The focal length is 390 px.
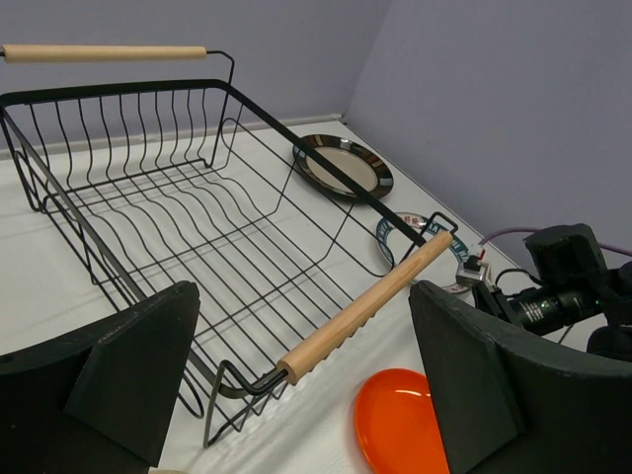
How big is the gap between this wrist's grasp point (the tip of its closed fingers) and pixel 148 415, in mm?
68

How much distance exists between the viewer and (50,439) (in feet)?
0.223

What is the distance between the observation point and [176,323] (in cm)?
12.6

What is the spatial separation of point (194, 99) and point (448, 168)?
22.57 inches

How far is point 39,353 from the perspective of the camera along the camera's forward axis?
7.8cm

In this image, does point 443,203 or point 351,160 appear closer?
point 351,160

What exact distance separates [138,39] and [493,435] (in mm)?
696

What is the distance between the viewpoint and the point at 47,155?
0.574 meters

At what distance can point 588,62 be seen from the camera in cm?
66.5

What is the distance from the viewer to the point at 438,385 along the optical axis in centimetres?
11.6

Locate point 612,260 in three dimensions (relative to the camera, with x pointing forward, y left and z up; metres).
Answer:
(0.716, -0.551, -0.033)

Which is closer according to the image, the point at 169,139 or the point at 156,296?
the point at 156,296

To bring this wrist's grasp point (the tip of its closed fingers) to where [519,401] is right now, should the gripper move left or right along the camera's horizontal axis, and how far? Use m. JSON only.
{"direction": "right", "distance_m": 0.043}

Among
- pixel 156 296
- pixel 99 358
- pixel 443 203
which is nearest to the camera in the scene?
pixel 99 358

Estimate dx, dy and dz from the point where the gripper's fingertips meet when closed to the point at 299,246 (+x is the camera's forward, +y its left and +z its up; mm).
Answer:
(472, 25, 10)

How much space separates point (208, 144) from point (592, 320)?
0.810 m

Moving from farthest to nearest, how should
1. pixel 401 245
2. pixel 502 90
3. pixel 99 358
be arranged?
1. pixel 502 90
2. pixel 401 245
3. pixel 99 358

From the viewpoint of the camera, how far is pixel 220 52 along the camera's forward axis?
2.057ft

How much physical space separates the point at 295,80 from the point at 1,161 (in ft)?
1.867

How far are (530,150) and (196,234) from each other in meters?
0.659

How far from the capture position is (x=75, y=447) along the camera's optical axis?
0.075m

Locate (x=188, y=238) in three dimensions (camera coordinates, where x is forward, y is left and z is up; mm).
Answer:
(557, 189, 6)

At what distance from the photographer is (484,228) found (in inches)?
34.43

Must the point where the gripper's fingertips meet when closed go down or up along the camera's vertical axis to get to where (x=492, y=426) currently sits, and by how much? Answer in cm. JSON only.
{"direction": "down", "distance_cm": 2.3}

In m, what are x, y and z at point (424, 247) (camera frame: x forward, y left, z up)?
(0.393, -0.107, -0.005)

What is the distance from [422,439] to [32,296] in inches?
18.56

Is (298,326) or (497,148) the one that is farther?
(497,148)
